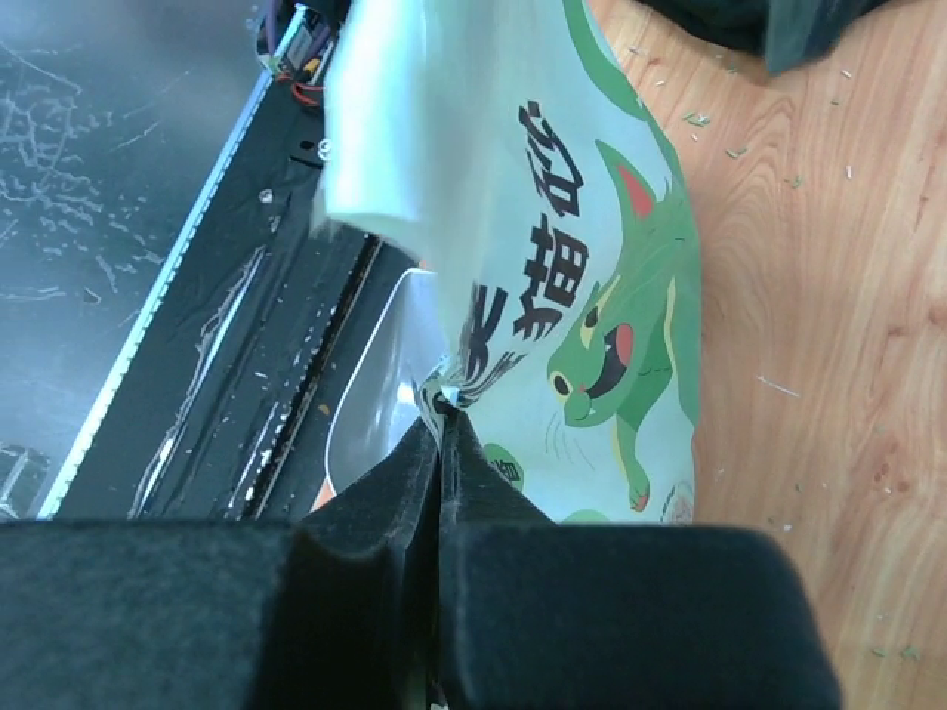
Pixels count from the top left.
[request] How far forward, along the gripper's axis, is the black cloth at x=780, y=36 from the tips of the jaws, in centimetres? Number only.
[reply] 24.7
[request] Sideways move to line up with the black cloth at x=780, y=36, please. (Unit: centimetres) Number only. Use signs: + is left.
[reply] -17.4
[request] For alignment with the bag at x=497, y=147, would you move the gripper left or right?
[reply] right
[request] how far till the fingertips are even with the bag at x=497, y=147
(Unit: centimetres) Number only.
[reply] 2.4
